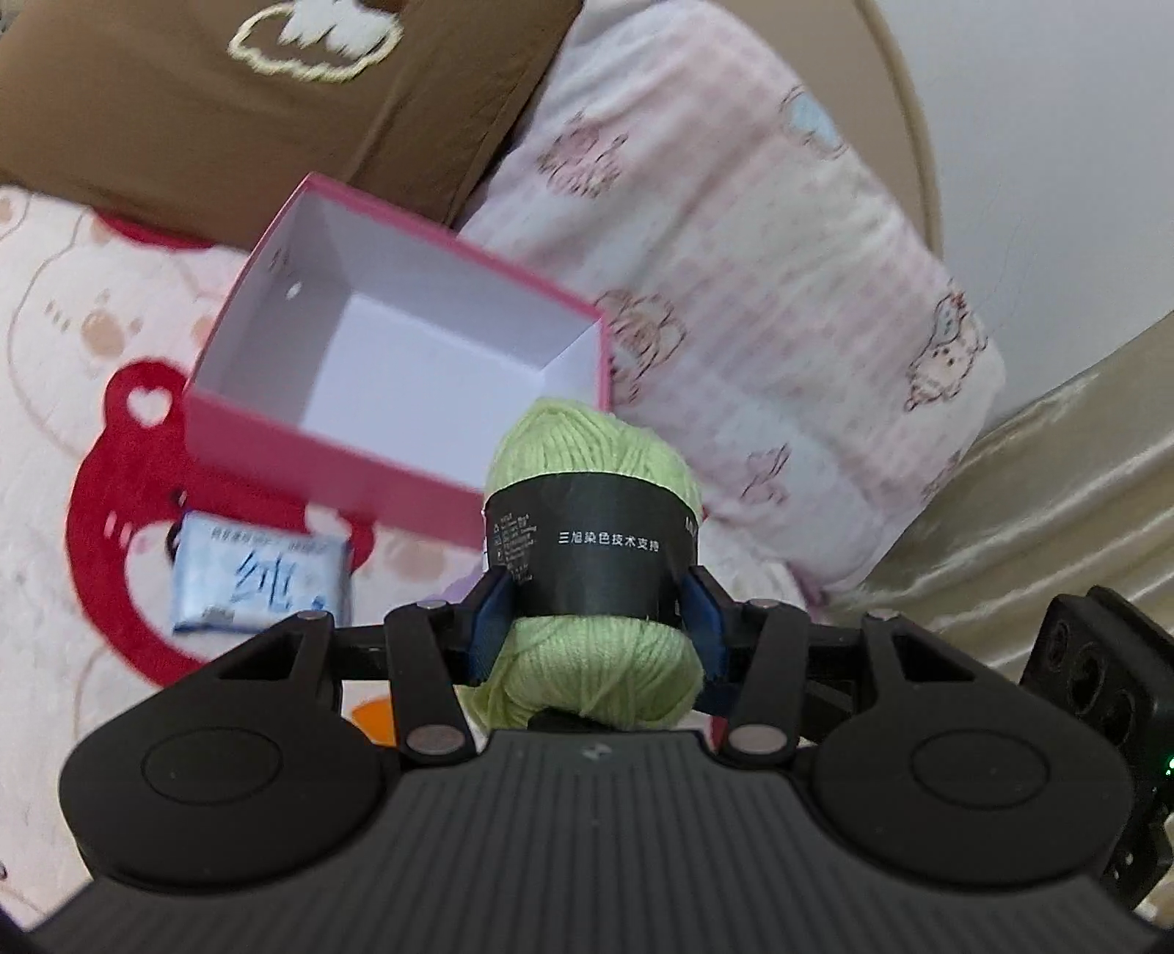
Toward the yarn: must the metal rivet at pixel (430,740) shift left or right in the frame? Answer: right
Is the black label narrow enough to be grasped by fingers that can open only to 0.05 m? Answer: yes
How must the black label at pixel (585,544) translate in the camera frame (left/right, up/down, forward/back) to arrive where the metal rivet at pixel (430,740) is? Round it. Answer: left by 0.02 m; down by 0.01 m; back by 0.07 m
